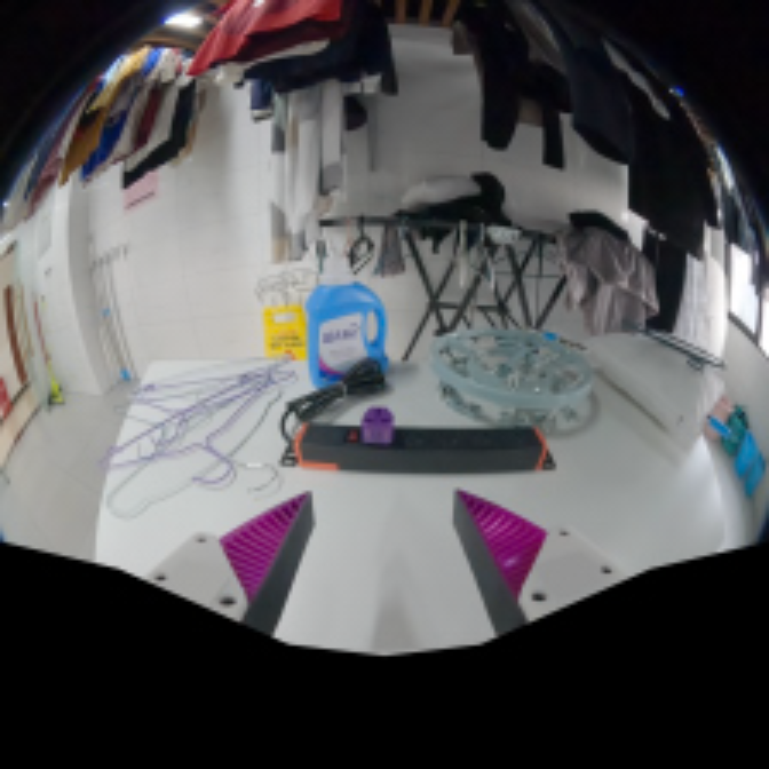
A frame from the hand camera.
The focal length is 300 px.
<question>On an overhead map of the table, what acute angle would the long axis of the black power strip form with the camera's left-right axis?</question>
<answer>3 deg</answer>
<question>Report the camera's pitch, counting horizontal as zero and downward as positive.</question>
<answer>30 deg</answer>
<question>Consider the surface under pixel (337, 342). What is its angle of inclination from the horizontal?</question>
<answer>88 deg</answer>
